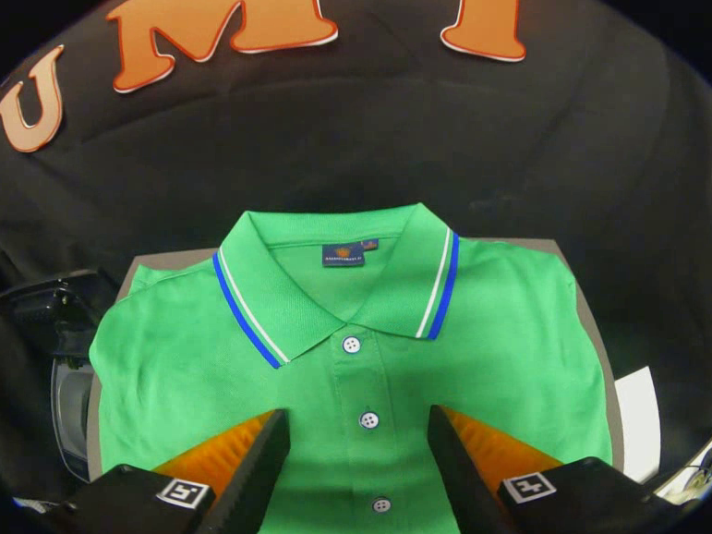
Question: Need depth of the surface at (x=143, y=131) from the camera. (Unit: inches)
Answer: 14.9 in or so.

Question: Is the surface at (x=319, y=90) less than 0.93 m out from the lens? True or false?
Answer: true

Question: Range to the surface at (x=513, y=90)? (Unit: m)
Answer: Maybe 0.383 m.

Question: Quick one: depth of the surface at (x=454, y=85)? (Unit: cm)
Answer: The camera is 39.0 cm from the surface at (x=454, y=85).

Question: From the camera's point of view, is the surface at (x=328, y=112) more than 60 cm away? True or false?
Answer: false

